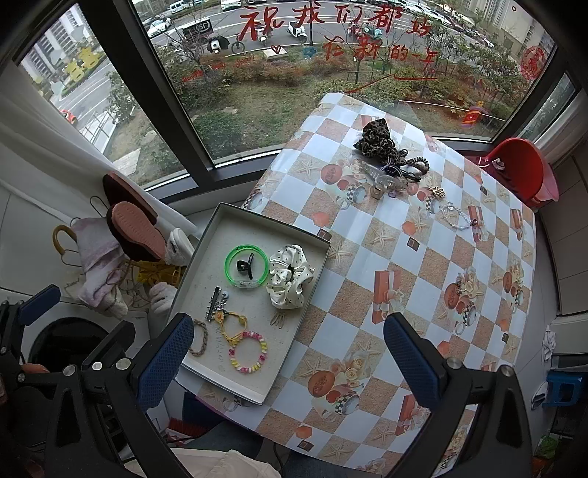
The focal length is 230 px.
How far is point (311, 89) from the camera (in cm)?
59.8
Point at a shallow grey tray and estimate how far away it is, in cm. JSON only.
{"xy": [233, 226], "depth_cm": 41.1}
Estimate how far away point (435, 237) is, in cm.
39.1
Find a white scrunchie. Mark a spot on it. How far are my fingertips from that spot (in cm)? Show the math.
Where the fingertips would meet: at (290, 313), depth ≈ 12.9 cm
White scrunchie: at (284, 288), depth ≈ 34.6 cm
Forward = object depth − fingertip depth = 34.6 − 12.9 = 21.7 cm
Right of the fingertips ≈ -0.6 cm
Down from the fingertips ≈ 2.0 cm
Distance = √(forward² + right² + down²) = √(21.7² + (-0.6)² + 2.0²) = 21.8 cm
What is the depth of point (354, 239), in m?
0.399
